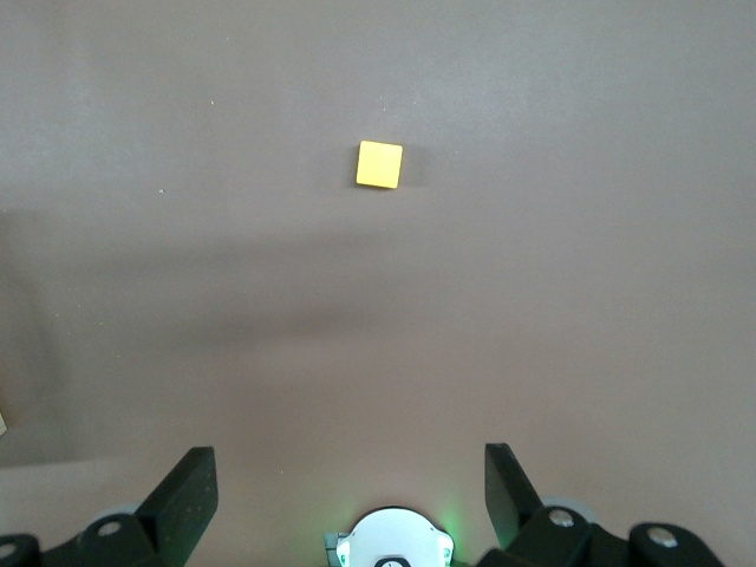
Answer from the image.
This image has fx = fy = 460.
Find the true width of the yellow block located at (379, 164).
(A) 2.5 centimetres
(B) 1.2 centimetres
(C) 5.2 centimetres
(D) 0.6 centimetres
C
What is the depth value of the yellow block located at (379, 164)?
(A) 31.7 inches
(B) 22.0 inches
B
